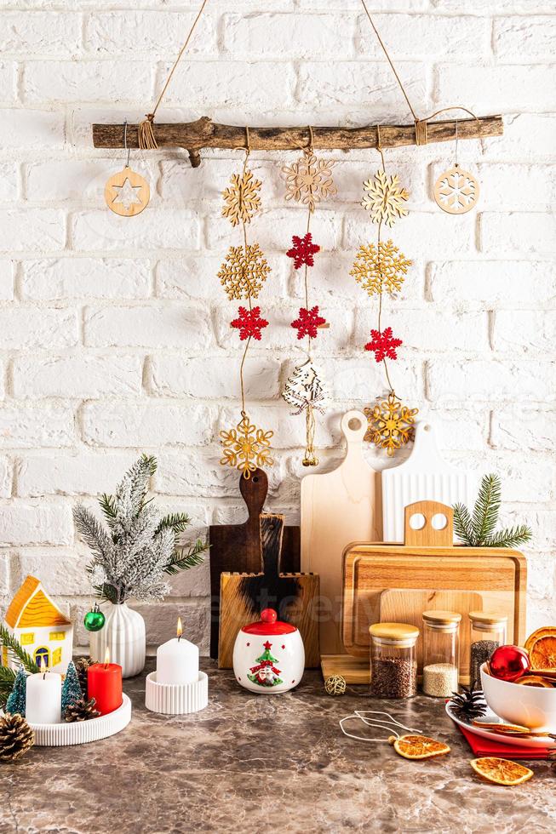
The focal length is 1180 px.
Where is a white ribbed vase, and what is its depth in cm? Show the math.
Pixel: (121, 638)
Edges: (111, 602), (128, 676)
Size in the image = sqrt((128 - 111)**2 + (676 - 602)**2) = 76 px
Physical size ~ 11.1 cm
Depth = focal length * physical size / size in the image = 1180 * 11.1 / 76 = 172.3 cm
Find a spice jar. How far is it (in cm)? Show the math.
Pixel: (441, 653)
Edges: (439, 697), (442, 611)
Size in the image = sqrt((442 - 439)**2 + (697 - 611)**2) = 86 px
Physical size ~ 12.3 cm
Depth = focal length * physical size / size in the image = 1180 * 12.3 / 86 = 168.8 cm
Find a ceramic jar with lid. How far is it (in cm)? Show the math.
Pixel: (268, 655)
Edges: (266, 694), (271, 608)
Size in the image = sqrt((271 - 266)**2 + (694 - 608)**2) = 86 px
Physical size ~ 12.1 cm
Depth = focal length * physical size / size in the image = 1180 * 12.1 / 86 = 166.0 cm
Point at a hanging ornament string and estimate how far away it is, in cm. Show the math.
Pixel: (249, 318)
Edges: (246, 127), (246, 476)
Size in the image = 476 - 127 = 349 px
Physical size ~ 54.2 cm
Depth = focal length * physical size / size in the image = 1180 * 54.2 / 349 = 183.3 cm
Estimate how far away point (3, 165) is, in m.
1.841
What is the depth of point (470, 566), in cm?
171.3
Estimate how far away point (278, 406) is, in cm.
185.7
